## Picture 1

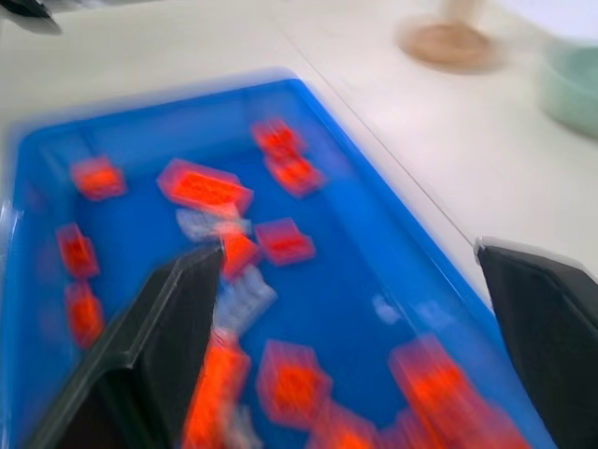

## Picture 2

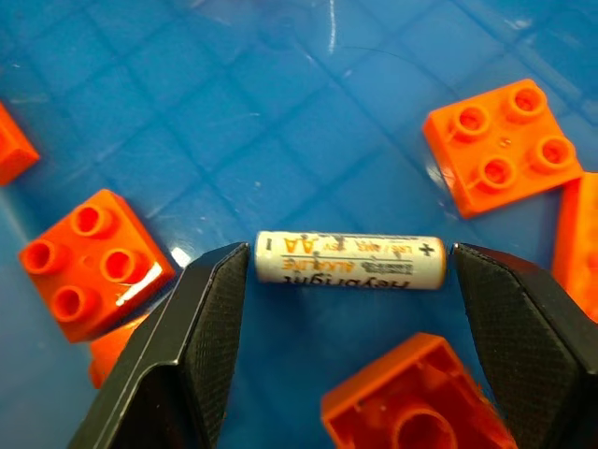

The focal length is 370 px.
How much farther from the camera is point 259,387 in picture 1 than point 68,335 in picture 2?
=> 10.8 centimeters.
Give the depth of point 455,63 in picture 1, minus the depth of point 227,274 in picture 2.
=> 39.3 centimeters.
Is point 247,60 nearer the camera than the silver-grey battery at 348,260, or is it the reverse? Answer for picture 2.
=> The silver-grey battery at 348,260.
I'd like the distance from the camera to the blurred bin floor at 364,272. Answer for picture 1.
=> Around 25.9 centimeters.
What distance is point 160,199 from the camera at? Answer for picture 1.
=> Around 29.7 centimeters.
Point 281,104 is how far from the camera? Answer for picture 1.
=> Around 34.6 centimeters.
